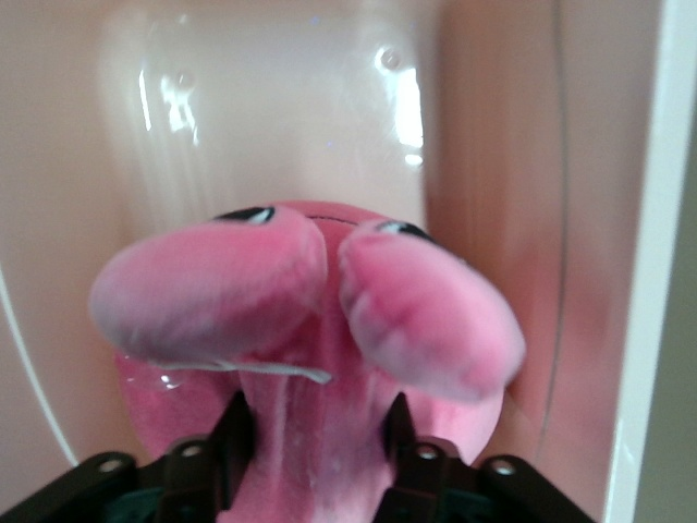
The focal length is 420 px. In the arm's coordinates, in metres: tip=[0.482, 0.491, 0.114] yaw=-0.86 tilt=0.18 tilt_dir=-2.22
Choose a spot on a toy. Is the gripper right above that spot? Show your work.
Toy: pixel (318, 307)
Spot straight below the gripper: (323, 416)
Gap right in the picture: about 0.000 m
Gap up in the picture: about 0.054 m
Picture right, in the arm's axes = (cos(yaw), sin(yaw)) = (cos(-0.86), sin(-0.86)) = (0.652, -0.758)
Picture up, in the arm's axes = (-sin(yaw), cos(yaw)) = (0.758, 0.652)
Move = gap right * picture right + gap up * picture up = 0.000 * (0.652, -0.758) + 0.054 * (0.758, 0.652) = (0.041, 0.035) m
New position = tip + move = (0.482, 0.491) + (0.041, 0.035) = (0.523, 0.526) m
Distance to move = sqrt(0.041^2 + 0.035^2) = 0.054 m
Lined up (within 0.02 m)? 0.054 >= 0.02, so no
